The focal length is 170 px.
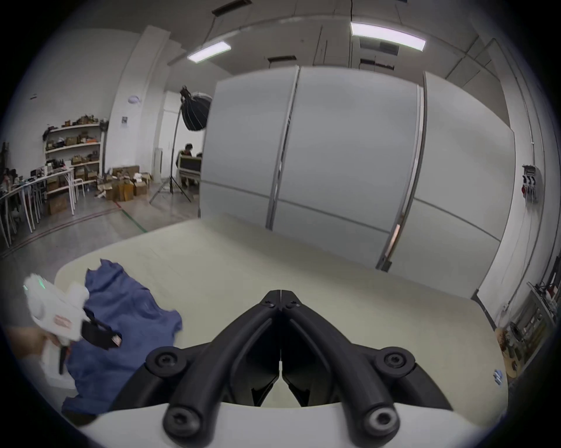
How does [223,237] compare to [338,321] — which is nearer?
[338,321]

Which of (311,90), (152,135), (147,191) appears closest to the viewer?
(311,90)

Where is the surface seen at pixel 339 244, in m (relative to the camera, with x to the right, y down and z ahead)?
(0.461, 0.158, 1.232)

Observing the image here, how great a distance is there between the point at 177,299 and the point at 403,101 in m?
1.654

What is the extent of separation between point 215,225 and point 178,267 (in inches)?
16.87

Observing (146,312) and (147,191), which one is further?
(147,191)

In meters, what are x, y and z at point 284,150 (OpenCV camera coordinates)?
(0.031, -0.592, 1.237)

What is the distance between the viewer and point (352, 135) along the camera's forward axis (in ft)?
3.272

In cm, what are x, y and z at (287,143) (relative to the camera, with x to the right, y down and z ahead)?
(5.2, -64.5, 121.5)

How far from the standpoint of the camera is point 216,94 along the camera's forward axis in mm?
1352

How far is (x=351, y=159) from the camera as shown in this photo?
3.438 ft

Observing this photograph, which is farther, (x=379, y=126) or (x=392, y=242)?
(x=392, y=242)

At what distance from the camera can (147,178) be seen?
2.924m

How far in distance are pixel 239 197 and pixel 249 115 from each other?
30.29 inches

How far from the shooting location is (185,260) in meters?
0.579

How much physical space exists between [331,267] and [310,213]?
0.594 metres

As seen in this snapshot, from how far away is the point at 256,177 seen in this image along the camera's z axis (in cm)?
138.8

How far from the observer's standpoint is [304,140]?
1.154 metres

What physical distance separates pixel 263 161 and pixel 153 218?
1.880 metres

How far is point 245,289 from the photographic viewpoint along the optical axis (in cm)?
52.2

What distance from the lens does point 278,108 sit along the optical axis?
115.1 cm

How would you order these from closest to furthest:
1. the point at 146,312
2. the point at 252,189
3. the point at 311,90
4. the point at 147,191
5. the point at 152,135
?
1. the point at 146,312
2. the point at 311,90
3. the point at 252,189
4. the point at 147,191
5. the point at 152,135

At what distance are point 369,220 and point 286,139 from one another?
2.905 feet
